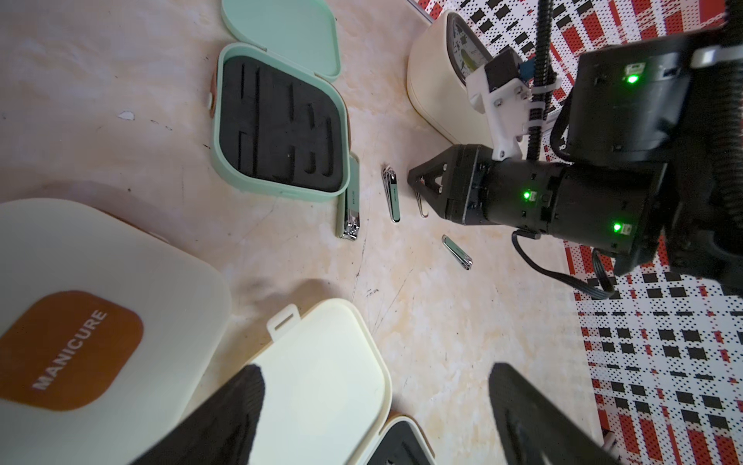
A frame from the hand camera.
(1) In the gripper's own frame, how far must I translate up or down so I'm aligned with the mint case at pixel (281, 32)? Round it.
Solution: The up/down move of the end effector in its own frame that lines it up with the mint case at pixel (281, 32) is 13 centimetres up.
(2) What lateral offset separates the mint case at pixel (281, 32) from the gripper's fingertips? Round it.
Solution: For the mint case at pixel (281, 32): 8 centimetres left.
